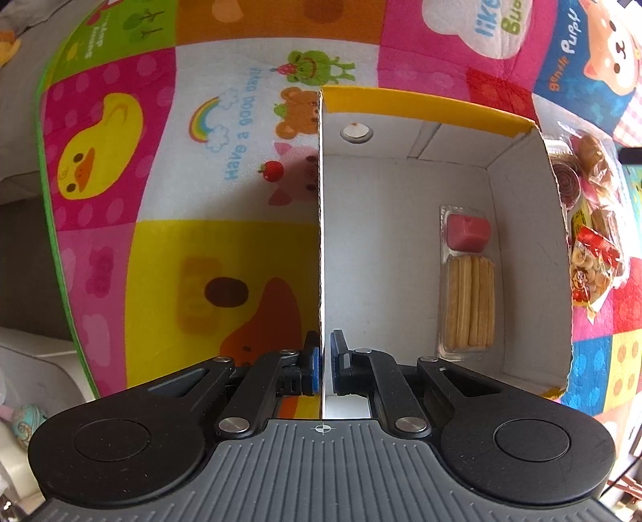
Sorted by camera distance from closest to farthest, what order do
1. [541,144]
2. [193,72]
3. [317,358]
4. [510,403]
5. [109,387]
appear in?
[510,403] → [317,358] → [541,144] → [109,387] → [193,72]

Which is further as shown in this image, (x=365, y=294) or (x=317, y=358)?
(x=365, y=294)

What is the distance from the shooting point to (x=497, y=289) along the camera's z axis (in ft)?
0.70

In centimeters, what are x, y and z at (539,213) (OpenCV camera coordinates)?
(14.5, -3.4, 16.1)

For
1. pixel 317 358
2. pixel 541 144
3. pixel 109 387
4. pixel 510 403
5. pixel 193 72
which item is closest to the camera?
pixel 510 403

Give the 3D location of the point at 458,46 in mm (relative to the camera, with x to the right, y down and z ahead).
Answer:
(141, -224, 228)

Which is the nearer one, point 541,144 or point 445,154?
point 541,144

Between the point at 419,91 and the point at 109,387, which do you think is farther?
the point at 419,91

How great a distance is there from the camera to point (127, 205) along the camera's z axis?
0.727 ft

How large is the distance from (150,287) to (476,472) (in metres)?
0.23

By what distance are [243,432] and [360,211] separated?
189 mm

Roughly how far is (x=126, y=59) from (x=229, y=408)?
34.3 cm

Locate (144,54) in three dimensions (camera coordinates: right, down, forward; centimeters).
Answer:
(-18.1, -21.6, 21.4)

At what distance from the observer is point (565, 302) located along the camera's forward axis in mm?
139

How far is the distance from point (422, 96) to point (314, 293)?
0.15 m

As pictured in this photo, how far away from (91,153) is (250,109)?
181mm

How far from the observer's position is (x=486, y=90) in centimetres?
25.3

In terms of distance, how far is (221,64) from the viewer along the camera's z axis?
237 millimetres

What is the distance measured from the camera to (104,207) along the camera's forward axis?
0.738 feet

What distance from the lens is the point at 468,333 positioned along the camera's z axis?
0.19m

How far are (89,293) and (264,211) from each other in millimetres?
176

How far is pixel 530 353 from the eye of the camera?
0.561ft

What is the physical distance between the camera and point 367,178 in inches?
8.94
